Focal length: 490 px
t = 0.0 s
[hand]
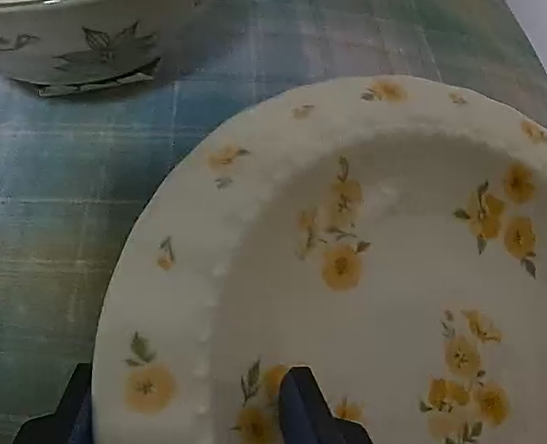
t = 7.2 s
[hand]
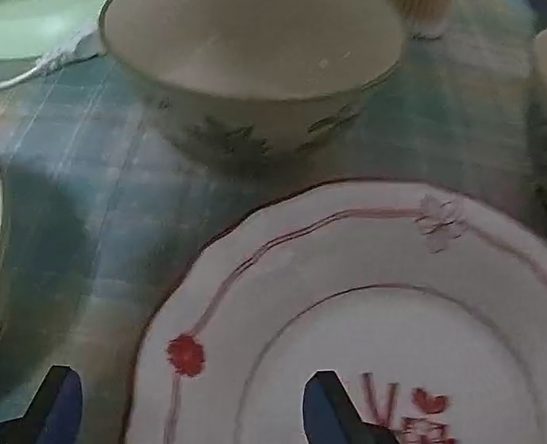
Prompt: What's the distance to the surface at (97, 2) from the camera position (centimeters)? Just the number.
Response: 28.2

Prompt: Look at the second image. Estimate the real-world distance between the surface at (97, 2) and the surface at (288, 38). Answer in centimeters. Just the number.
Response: 14.3

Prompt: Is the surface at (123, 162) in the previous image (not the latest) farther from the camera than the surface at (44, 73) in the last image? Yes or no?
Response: no

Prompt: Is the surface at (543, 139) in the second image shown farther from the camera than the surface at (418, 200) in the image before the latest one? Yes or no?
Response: yes

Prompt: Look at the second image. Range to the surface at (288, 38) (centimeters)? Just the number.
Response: 22.6

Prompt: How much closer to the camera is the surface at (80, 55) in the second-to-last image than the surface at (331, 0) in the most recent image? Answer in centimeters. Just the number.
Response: 8.7

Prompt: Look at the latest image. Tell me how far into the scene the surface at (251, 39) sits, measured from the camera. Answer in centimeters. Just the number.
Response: 22.6

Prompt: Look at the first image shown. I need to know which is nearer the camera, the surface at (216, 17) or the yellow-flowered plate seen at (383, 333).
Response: yellow-flowered plate seen at (383, 333)

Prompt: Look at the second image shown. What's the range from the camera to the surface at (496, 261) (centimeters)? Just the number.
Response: 17.5

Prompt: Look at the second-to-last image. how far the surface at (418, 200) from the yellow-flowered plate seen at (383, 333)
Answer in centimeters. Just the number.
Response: 4.7

